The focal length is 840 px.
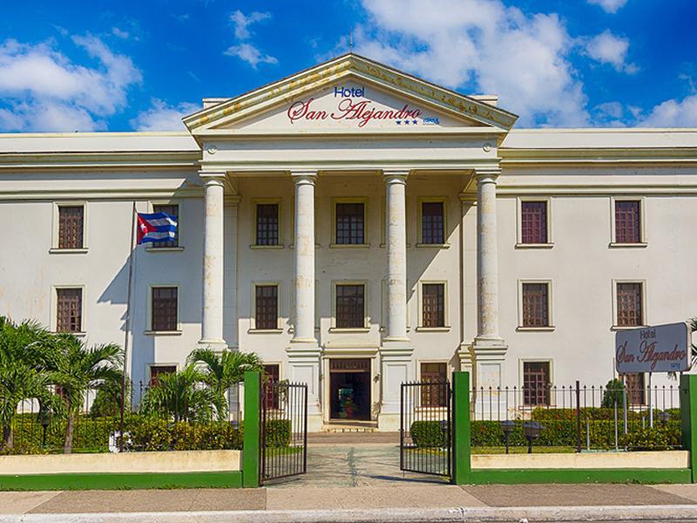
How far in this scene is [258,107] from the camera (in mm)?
31953

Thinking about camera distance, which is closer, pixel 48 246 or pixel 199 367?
pixel 199 367

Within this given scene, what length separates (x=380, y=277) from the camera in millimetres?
35094

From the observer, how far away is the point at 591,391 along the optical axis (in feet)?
110

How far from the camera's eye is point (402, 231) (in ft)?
105

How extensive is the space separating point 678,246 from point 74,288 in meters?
25.2

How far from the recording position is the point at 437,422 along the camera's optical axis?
23109 mm

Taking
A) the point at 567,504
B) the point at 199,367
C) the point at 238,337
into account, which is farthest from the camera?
the point at 238,337

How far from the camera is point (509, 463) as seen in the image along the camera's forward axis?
1717 cm

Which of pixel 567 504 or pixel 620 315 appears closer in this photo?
pixel 567 504

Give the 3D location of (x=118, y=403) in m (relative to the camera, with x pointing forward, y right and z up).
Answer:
(24.67, -6.74, -4.15)

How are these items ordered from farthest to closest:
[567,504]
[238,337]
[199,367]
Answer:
[238,337], [199,367], [567,504]

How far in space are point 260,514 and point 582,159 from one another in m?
24.9

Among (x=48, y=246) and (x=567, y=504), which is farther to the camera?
(x=48, y=246)

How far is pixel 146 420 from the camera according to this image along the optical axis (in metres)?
19.4

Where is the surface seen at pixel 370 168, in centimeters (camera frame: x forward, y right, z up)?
(3219, 85, 355)

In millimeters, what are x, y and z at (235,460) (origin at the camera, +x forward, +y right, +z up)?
(16844, -2260, -3988)

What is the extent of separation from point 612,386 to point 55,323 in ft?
73.0

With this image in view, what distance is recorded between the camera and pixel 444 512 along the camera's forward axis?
47.1 feet

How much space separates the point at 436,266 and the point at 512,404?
6.51 m

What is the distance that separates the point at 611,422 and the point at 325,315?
44.1 ft

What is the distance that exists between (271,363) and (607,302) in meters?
14.1

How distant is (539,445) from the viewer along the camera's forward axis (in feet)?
81.7
